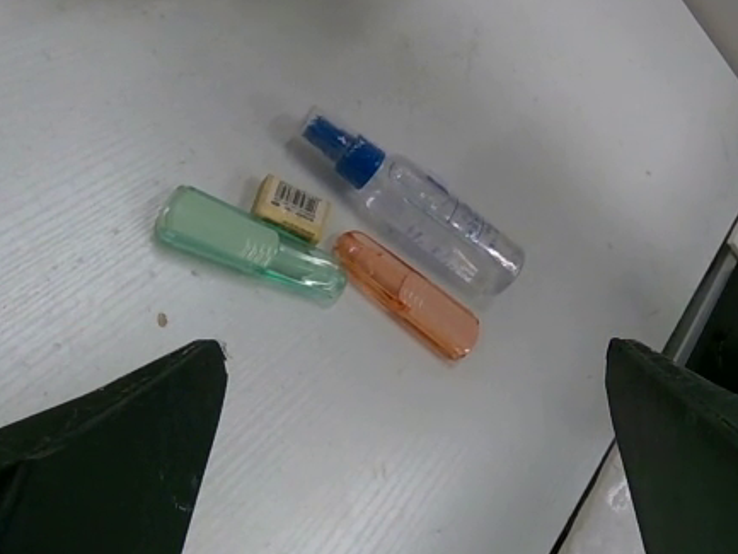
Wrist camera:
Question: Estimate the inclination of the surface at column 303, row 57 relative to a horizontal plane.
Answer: roughly 0°

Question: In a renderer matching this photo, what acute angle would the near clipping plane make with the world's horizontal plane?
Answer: roughly 35°

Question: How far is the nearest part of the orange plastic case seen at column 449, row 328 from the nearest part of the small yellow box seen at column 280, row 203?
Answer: roughly 1.0 centimetres

